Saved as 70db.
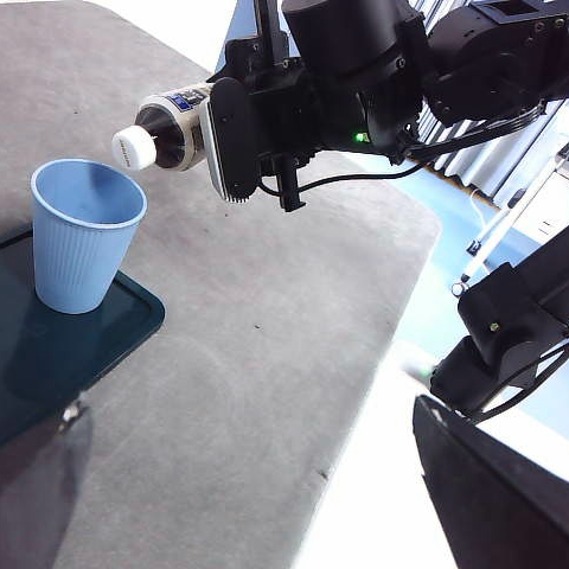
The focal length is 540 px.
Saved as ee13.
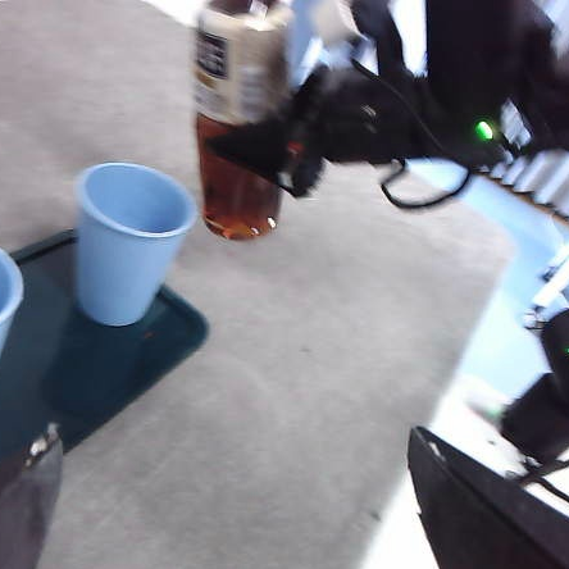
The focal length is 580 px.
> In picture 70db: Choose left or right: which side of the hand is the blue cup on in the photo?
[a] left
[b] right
[a]
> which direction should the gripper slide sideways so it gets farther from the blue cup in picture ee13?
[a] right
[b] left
[a]
